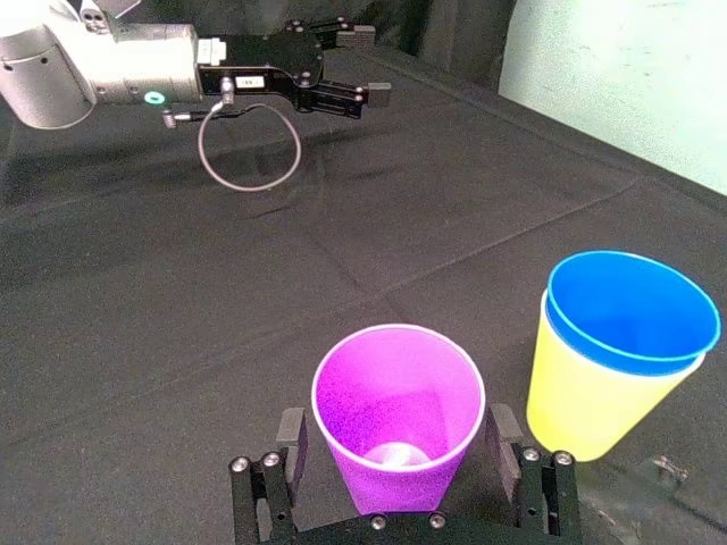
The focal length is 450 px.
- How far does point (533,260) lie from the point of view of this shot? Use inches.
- ~13.5 inches
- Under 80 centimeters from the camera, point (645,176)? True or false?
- true
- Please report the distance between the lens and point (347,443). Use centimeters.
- ~20.6 centimeters
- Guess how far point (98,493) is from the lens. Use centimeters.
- ~22.0 centimeters
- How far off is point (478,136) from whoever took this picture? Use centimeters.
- ~51.0 centimeters
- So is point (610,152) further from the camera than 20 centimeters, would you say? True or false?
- true
